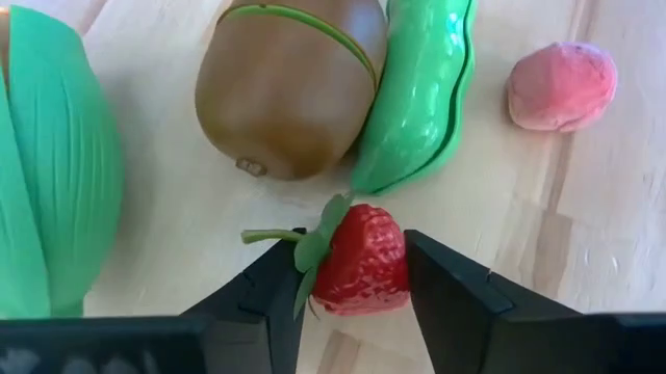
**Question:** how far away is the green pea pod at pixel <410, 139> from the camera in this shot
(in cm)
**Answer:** 9.9 cm

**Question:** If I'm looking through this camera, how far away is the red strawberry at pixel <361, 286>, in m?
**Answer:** 0.093 m

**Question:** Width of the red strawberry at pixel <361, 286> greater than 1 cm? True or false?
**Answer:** true

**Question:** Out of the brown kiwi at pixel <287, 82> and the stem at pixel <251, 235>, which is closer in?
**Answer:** the brown kiwi

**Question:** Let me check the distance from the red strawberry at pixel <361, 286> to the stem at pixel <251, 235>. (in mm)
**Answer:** 40 mm

